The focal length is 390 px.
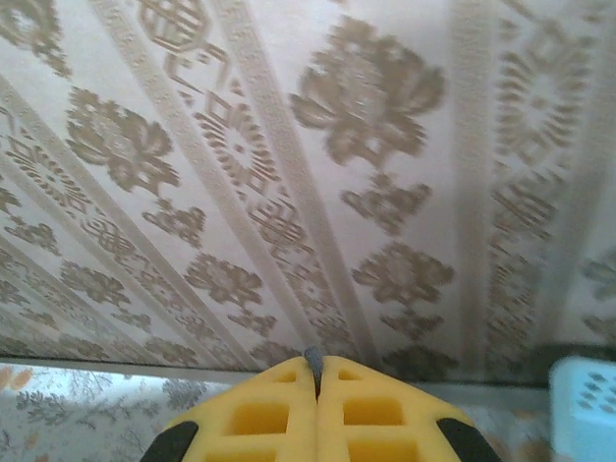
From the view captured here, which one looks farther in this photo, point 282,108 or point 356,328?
point 356,328

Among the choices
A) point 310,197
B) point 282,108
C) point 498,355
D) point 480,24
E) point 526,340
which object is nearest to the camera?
point 480,24

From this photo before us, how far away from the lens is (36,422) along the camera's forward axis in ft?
1.531

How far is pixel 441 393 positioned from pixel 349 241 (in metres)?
0.212

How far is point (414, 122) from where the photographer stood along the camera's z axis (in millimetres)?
174

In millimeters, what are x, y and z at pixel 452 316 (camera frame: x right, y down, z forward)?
(109, 64, 287)

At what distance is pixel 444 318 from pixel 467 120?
0.570 feet

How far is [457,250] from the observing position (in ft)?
0.762

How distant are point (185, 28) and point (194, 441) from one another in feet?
0.520

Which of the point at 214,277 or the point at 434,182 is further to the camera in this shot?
the point at 214,277

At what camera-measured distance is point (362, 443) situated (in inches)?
2.28

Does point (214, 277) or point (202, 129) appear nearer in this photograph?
point (202, 129)

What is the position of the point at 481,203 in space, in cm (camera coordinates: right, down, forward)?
(9.2, -1.4, 20.2)

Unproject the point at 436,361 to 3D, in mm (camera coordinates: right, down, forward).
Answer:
(117, 119, 347)

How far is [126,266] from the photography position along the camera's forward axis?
0.320 meters

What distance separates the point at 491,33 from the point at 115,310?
1.297 ft

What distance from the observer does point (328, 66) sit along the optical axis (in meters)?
0.161

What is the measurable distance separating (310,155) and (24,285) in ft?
1.172

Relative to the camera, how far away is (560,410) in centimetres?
24.6

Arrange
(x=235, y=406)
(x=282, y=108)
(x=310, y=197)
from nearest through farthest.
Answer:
(x=235, y=406), (x=282, y=108), (x=310, y=197)

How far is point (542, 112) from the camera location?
0.522ft

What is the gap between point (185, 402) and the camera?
0.424 m

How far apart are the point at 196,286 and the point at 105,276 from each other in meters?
0.088
